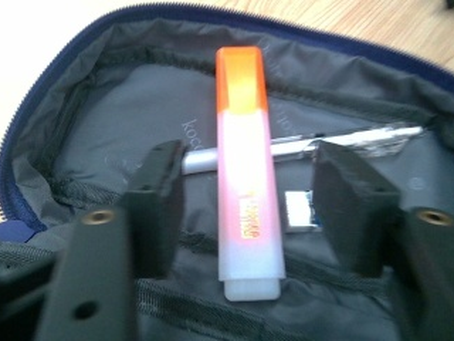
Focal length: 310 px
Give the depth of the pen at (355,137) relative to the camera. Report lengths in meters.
0.157 m.
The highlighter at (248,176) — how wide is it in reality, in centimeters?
2.4 cm.
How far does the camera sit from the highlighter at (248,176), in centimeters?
12.9 cm.
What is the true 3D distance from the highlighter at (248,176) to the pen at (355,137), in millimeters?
66 mm.
